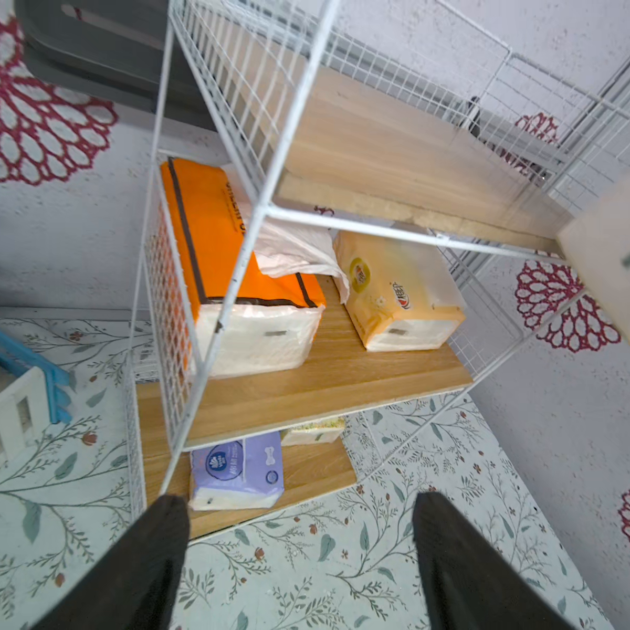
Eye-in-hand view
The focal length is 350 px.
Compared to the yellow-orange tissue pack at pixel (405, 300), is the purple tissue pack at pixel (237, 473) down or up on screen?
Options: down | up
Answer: down
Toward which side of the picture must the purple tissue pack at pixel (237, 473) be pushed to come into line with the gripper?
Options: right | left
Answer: right
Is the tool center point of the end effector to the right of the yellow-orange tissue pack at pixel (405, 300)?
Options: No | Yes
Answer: No
